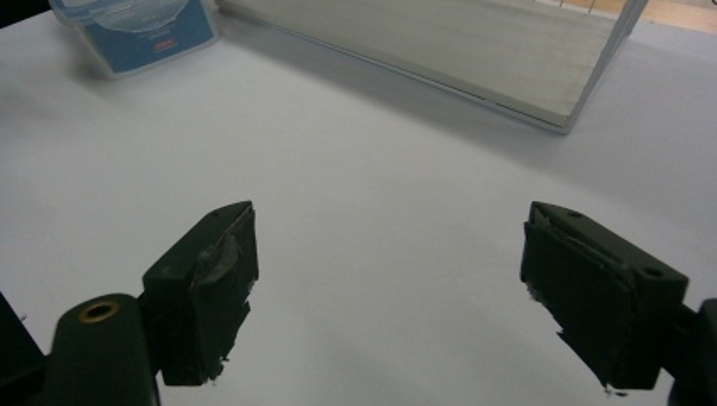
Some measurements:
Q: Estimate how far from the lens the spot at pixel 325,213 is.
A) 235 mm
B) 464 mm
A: A)
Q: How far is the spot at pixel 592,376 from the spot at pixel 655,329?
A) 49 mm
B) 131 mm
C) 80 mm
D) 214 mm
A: B)
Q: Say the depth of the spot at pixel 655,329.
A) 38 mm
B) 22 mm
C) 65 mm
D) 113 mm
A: C)
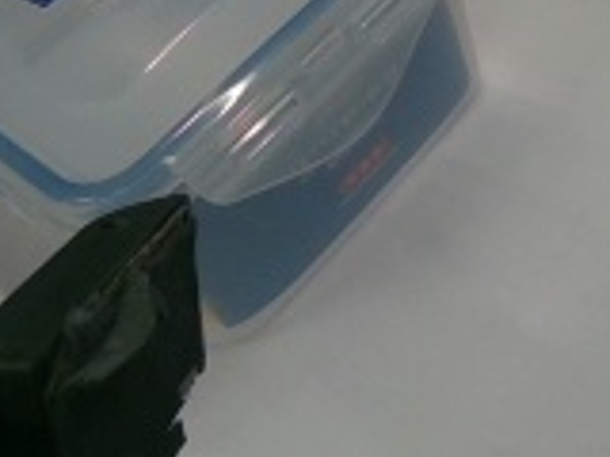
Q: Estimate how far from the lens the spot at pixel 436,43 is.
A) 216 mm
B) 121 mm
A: A)
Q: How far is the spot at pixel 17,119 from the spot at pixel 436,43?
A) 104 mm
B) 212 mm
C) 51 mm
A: A)
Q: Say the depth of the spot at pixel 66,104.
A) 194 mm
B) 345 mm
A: A)
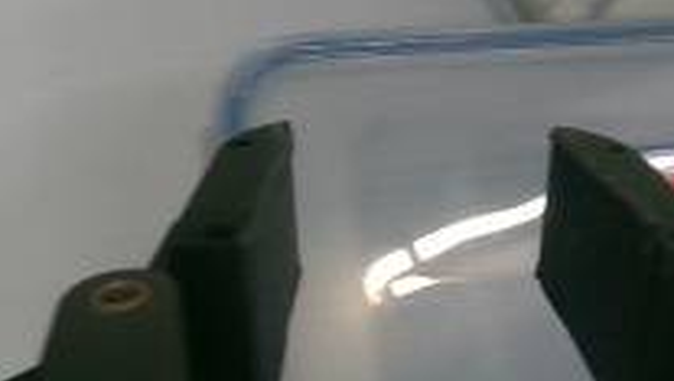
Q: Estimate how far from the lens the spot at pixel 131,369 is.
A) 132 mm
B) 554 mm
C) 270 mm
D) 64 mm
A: D)
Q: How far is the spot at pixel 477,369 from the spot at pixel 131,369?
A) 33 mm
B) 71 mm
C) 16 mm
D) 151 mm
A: D)
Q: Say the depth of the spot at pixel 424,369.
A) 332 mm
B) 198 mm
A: B)
